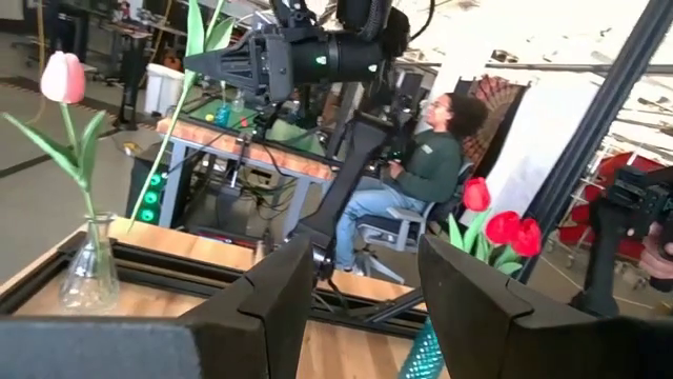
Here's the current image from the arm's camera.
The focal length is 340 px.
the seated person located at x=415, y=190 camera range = 2.04 m
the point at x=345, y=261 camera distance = 2.17 m
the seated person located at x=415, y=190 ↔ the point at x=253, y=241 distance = 0.99 m
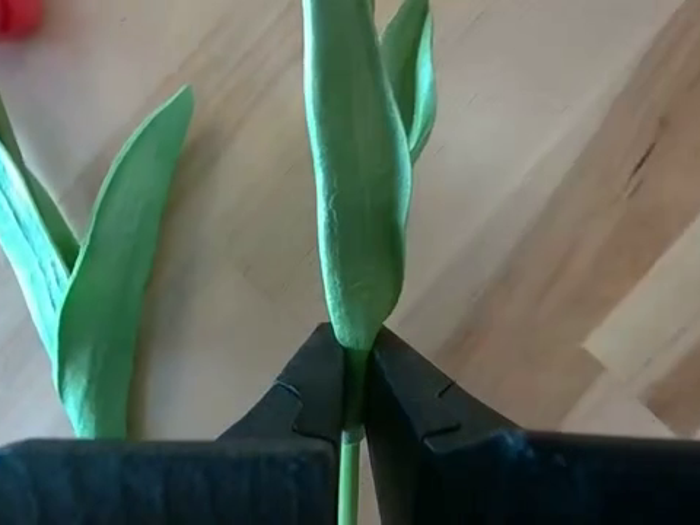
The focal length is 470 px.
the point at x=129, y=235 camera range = 0.10 m
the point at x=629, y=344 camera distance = 0.14 m
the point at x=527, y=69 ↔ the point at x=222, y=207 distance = 0.09 m
